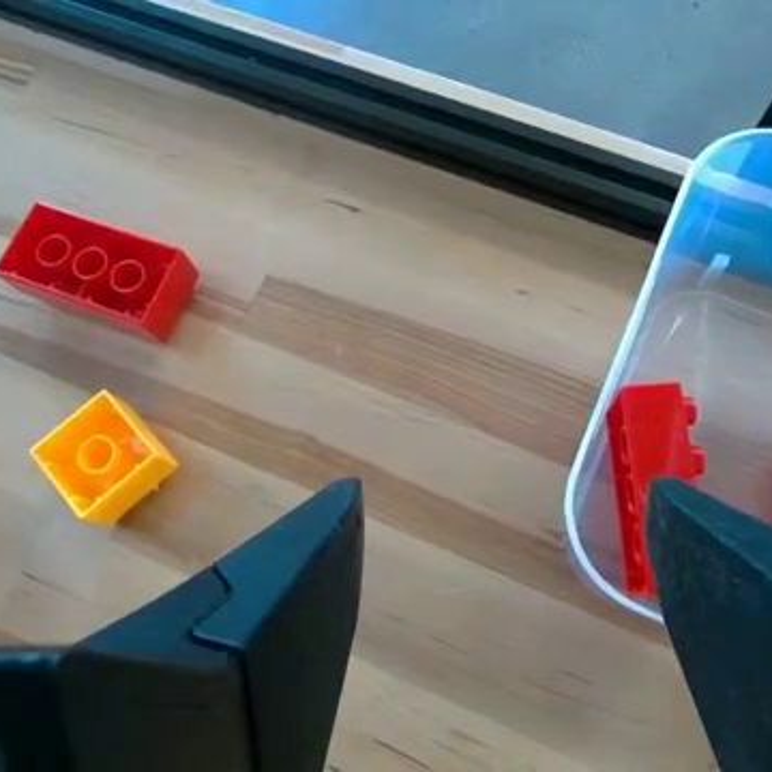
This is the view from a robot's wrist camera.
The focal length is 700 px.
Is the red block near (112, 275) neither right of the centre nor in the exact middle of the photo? Yes.
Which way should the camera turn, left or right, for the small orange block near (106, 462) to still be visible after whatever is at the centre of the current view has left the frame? Left.
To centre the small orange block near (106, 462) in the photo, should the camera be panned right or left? Left.
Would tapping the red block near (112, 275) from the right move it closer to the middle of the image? No.
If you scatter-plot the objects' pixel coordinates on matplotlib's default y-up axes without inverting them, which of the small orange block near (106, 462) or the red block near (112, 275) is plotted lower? The red block.
